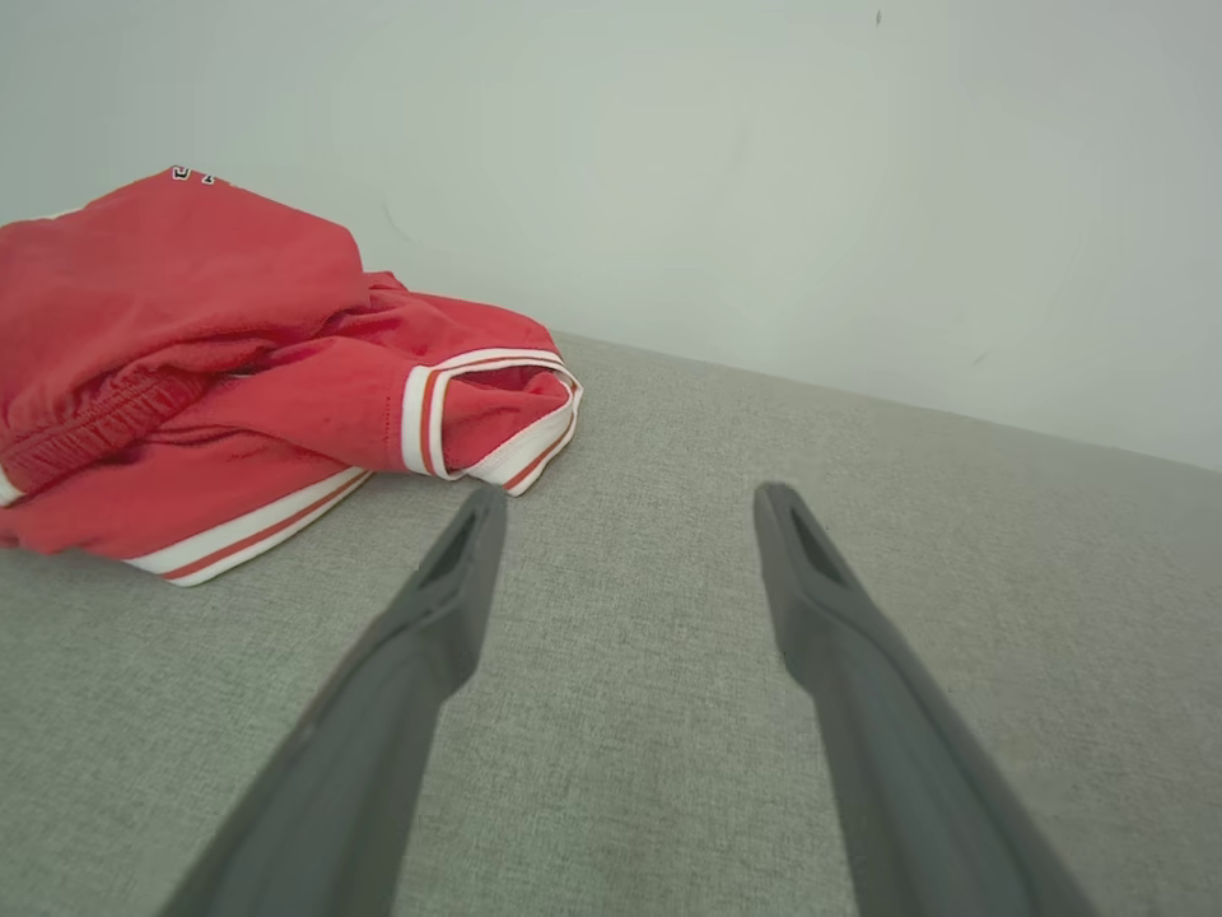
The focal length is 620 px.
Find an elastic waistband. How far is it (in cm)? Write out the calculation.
Location: (83, 432)
Opposite edges: (13, 480), (185, 371)
Apparent size = √((185 - 13)² + (480 - 371)²) = 204 px
Actual size ≈ 6.9 cm
Distance = focal length · actual size / apparent size = 620 · 6.9 / 204 = 21.0 cm
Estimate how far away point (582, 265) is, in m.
0.60
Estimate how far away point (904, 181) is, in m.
0.52
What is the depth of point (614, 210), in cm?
56.8
